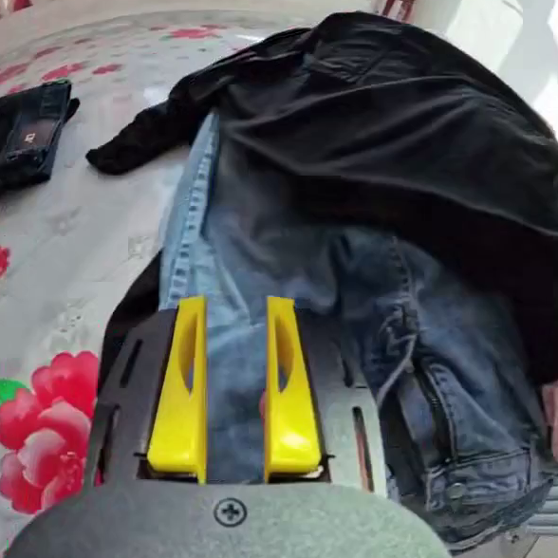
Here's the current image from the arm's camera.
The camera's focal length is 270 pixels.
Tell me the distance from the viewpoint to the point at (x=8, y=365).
roughly 0.18 m
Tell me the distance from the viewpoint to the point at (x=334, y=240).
roughly 0.27 m
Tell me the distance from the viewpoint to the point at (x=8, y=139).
roughly 0.25 m
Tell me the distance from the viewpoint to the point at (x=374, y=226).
roughly 0.26 m
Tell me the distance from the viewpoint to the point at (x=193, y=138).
roughly 0.41 m
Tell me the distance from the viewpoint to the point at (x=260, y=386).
roughly 0.22 m
